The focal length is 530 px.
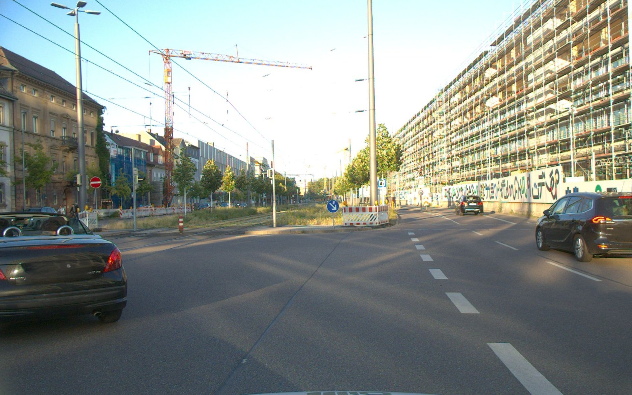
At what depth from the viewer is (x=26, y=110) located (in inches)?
2229

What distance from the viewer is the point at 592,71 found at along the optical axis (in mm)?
49822

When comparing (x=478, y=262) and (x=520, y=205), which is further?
(x=520, y=205)

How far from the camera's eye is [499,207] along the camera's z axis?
154 ft

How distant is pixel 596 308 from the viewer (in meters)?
7.33

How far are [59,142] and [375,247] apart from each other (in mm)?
57811

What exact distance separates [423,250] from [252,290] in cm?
783

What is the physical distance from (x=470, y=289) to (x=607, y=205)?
5.13m

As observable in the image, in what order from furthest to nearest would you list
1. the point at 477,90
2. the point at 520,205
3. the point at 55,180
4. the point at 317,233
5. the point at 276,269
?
1. the point at 477,90
2. the point at 55,180
3. the point at 520,205
4. the point at 317,233
5. the point at 276,269

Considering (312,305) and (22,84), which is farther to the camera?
(22,84)

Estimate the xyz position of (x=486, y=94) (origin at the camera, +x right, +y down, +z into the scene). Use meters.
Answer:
(22.30, -12.74, 71.57)

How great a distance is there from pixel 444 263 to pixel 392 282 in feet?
10.7

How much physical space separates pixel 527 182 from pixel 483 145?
39523 millimetres

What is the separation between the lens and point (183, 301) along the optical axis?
319 inches

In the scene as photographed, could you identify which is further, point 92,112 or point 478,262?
point 92,112

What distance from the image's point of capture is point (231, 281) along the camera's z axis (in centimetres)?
995

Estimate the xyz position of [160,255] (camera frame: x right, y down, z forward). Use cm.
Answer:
(-450, 165, 1491)

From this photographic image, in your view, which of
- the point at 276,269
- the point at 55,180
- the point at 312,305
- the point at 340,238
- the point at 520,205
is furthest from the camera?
the point at 55,180

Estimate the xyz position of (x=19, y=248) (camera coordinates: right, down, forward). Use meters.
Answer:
(-3.19, 0.54, 5.62)

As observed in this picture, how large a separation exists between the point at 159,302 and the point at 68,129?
65359 mm

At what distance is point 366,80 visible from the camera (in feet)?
92.6

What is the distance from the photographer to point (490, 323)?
258 inches

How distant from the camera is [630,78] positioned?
125 ft
